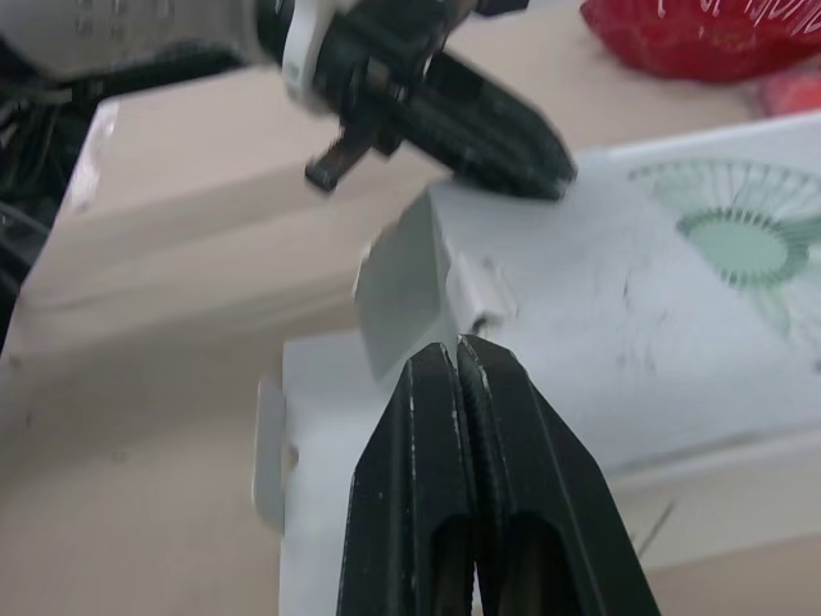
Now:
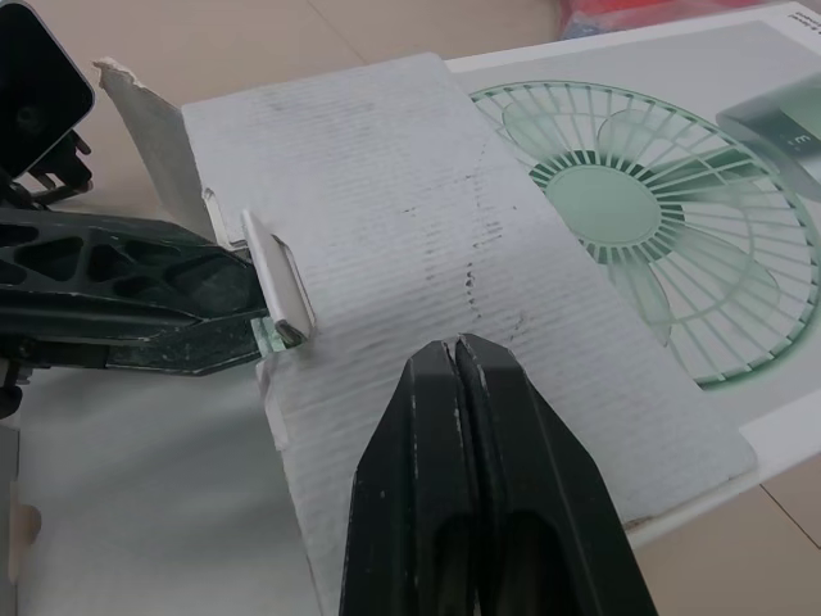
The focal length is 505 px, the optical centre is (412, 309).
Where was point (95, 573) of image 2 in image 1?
hidden
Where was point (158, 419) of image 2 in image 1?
hidden
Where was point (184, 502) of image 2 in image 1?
hidden
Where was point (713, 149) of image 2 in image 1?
out of view
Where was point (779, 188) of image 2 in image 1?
out of view
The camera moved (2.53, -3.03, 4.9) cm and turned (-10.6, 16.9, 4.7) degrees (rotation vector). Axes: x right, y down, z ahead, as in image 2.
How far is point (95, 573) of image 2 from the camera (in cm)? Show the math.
Match in image 1: hidden, so can't triangulate
Depth ≈ 15.3 cm
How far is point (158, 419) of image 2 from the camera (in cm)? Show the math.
Match in image 1: hidden, so can't triangulate
Depth ≈ 17.8 cm
